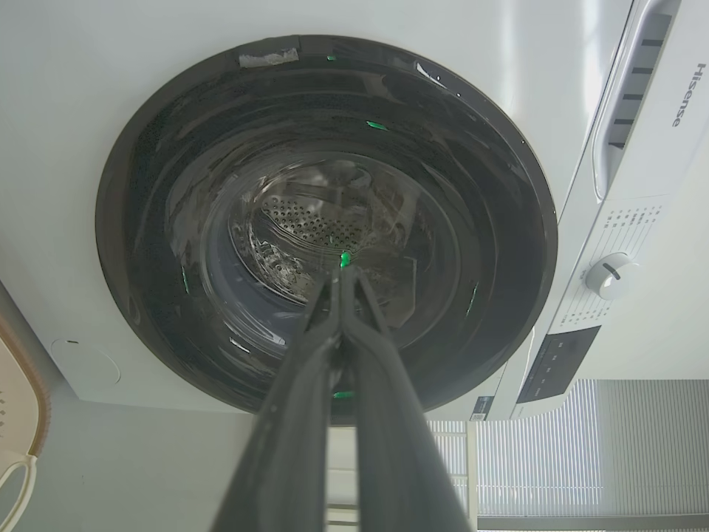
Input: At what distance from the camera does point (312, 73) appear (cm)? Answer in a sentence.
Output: The z-distance from the camera to point (312, 73) is 29.9 cm.
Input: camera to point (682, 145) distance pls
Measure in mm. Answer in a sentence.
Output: In this image, the depth of point (682, 145) is roughly 378 mm.
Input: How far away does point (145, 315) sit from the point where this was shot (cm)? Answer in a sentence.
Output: In this image, the depth of point (145, 315) is roughly 43.0 cm.
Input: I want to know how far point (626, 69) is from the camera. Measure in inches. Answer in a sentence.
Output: The depth of point (626, 69) is 13.0 in.
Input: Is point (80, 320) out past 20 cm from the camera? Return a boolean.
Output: true
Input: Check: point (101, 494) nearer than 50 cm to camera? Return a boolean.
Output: false
